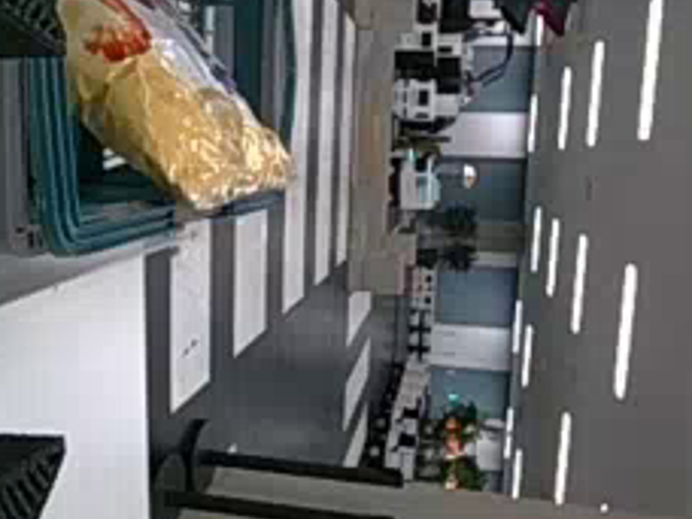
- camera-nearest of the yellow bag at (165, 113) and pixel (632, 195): yellow bag at (165, 113)
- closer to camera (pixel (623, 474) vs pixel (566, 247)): pixel (623, 474)
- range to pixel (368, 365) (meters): 8.9
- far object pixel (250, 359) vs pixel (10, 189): pixel (250, 359)
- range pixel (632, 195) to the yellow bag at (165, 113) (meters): 6.7
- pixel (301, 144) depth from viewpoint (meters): 4.4
